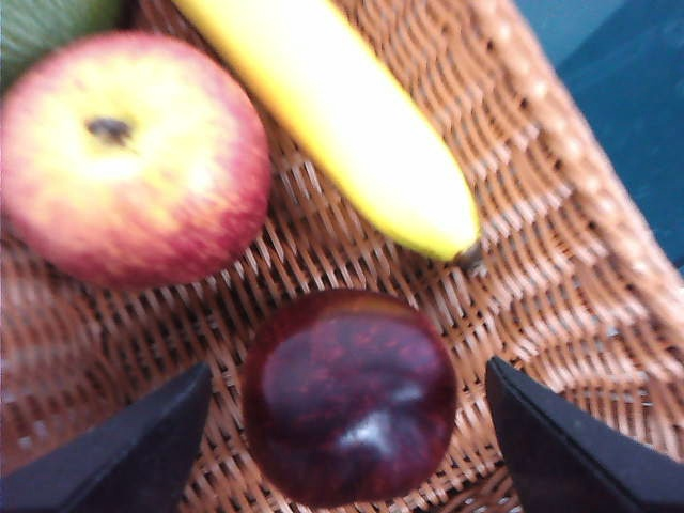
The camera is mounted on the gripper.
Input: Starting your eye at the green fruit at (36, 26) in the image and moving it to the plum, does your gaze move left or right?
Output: right
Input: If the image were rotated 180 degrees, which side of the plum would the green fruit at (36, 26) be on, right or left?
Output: right
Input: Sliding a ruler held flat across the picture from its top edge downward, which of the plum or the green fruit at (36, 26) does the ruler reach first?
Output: the green fruit
